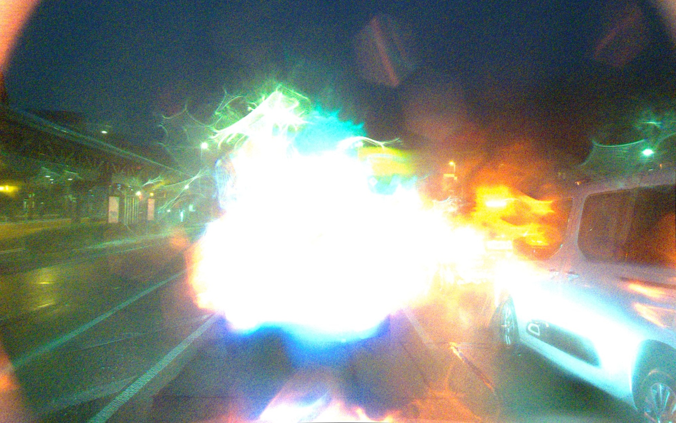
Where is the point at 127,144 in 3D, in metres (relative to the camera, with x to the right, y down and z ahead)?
(-16.11, -4.53, 42.50)

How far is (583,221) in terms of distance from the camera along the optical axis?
4.67 meters

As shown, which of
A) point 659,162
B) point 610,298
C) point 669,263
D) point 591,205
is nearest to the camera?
point 669,263

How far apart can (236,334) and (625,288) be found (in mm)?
3492

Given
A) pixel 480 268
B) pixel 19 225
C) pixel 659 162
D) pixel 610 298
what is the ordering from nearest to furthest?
1. pixel 659 162
2. pixel 610 298
3. pixel 480 268
4. pixel 19 225

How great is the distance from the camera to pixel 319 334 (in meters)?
5.44

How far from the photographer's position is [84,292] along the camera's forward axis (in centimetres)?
1036

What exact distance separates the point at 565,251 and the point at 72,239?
1986 cm

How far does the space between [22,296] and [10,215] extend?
1864 inches

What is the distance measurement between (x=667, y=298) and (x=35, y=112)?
115ft

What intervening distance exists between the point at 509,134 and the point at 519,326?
3391 cm

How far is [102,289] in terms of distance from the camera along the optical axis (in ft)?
35.1

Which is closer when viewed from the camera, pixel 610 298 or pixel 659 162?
pixel 659 162

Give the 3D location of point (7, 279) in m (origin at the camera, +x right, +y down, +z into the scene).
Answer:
(-7.38, 1.48, 12.49)

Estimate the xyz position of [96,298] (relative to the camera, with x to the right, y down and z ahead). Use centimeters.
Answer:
(-422, 147, 972)

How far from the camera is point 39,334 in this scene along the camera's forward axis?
6.84 m

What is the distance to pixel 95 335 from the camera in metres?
6.82

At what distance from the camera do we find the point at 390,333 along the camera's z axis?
5.60 m

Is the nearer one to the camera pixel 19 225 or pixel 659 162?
pixel 659 162

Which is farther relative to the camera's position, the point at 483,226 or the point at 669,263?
the point at 483,226

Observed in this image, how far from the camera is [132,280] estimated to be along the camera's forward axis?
12.3 meters

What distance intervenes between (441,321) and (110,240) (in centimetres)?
2090

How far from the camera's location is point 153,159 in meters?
52.3
